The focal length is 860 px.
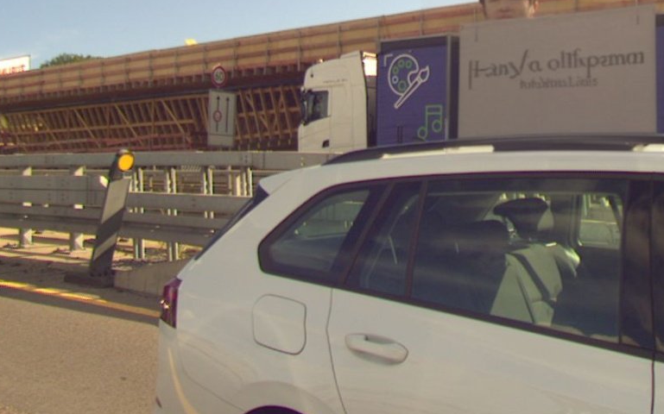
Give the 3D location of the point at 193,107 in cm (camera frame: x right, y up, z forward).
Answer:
(-656, 471, 4161)

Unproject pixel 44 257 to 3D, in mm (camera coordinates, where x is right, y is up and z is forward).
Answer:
(-3724, -614, 11537)

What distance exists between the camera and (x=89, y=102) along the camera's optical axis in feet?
136

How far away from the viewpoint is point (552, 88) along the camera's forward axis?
59.3ft

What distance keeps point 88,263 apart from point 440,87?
1126cm

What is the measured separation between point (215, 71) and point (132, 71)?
8.15 m

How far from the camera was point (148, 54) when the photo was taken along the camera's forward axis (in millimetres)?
37039

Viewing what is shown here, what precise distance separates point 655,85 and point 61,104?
33.1 m

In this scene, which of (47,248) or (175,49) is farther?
(175,49)

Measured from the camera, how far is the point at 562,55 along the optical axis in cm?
1789

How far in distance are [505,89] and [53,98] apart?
29.1 m

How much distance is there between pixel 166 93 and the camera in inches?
1496

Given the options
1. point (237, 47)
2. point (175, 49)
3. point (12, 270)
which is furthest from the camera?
point (175, 49)

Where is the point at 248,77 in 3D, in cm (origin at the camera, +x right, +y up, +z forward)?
(-317, 490, 3297)

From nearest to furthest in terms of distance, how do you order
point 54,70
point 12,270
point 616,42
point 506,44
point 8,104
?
point 12,270 < point 616,42 < point 506,44 < point 54,70 < point 8,104

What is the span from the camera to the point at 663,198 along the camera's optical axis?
83.7 inches

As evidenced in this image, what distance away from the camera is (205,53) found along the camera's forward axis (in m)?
34.4

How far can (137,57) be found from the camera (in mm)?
37531

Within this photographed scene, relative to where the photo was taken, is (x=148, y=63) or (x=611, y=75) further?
(x=148, y=63)

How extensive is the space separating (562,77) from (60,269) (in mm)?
11404

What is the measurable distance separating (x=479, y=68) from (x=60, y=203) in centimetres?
1074

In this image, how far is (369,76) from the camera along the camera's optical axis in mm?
21479
